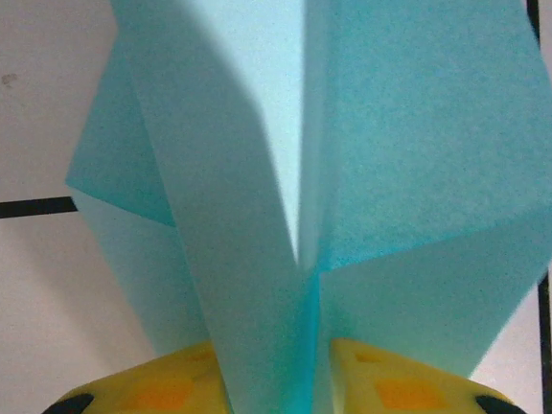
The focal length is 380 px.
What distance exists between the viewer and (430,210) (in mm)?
104

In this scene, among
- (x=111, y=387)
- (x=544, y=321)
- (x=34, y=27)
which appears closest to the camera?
(x=111, y=387)

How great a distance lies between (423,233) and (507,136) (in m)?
0.038

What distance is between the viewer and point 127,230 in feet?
0.305

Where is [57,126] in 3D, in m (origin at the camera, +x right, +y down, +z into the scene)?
(-0.054, -0.020, 0.094)

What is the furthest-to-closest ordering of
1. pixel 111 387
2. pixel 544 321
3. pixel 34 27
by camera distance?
1. pixel 544 321
2. pixel 34 27
3. pixel 111 387

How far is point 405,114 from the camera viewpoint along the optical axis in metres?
0.103

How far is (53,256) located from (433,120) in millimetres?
107

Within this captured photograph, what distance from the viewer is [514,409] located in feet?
0.194

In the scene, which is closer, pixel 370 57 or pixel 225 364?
pixel 225 364

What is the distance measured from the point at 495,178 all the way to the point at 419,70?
0.123 feet

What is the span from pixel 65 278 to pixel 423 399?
87 millimetres

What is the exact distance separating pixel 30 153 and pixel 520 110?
0.132 meters

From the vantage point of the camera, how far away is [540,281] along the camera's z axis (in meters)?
0.113

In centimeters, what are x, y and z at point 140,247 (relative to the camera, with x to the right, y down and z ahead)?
(-3.3, 1.0, 9.2)

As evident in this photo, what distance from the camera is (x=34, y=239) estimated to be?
94mm

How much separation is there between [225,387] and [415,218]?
0.065 m

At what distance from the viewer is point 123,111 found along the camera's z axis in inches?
3.67

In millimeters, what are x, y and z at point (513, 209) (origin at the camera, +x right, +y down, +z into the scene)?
(68, 1, 107)

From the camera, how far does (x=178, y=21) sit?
8.7 cm

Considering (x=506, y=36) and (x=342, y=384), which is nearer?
(x=342, y=384)

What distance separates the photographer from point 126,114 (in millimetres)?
93
